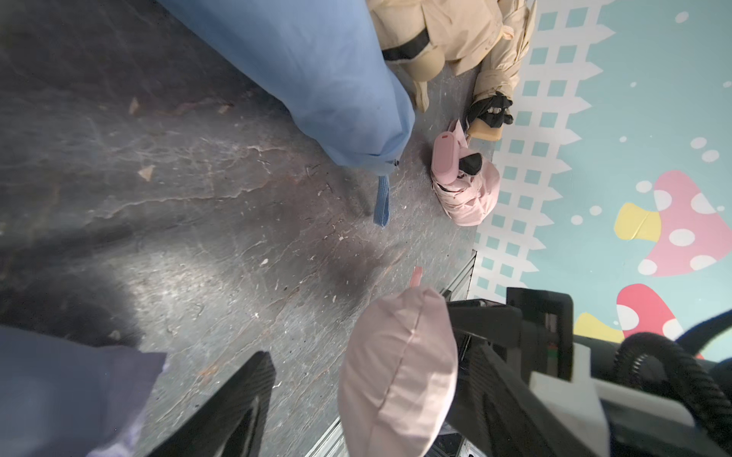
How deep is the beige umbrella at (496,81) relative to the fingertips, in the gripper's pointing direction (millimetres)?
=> Still 346 mm.
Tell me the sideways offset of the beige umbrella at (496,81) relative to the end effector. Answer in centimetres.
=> Probably 18.2 cm to the right.
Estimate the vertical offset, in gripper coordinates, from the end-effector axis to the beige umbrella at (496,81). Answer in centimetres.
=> Shift 9.1 cm up.
